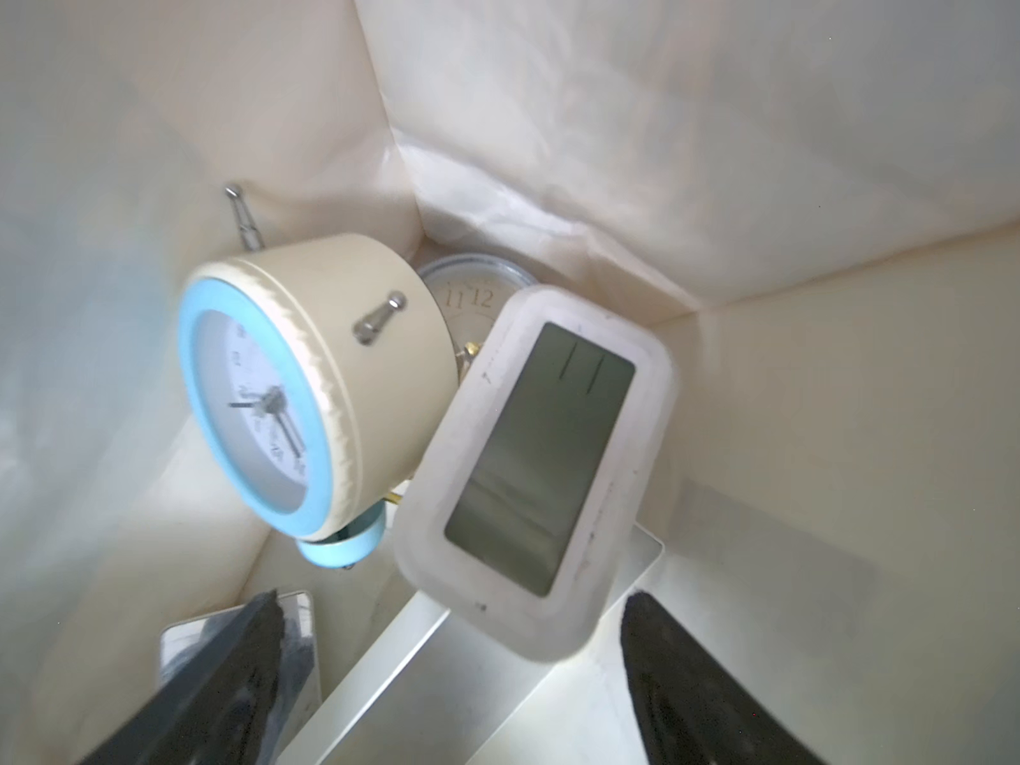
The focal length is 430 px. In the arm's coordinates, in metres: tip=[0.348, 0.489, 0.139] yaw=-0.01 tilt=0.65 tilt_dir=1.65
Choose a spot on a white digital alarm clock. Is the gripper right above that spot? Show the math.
White digital alarm clock: at (517, 511)
Spot straight below the gripper: (457, 608)
Offset right in the image ~ 0.016 m
Offset up in the image ~ 0.020 m
Image right, in the arm's axes = (cos(yaw), sin(yaw)) = (cos(-0.01), sin(-0.01)) = (1.000, -0.010)
Image up, in the arm's axes = (-sin(yaw), cos(yaw)) = (0.010, 1.000)
Move = offset right * image right + offset up * image up = 0.016 * (1.000, -0.010) + 0.020 * (0.010, 1.000) = (0.016, 0.020) m
New position = tip + move = (0.348, 0.489) + (0.016, 0.020) = (0.364, 0.509) m
Distance to move = sqrt(0.016**2 + 0.020**2) = 0.026 m
Lined up (within 0.02 m)? 0.026 >= 0.02, so no
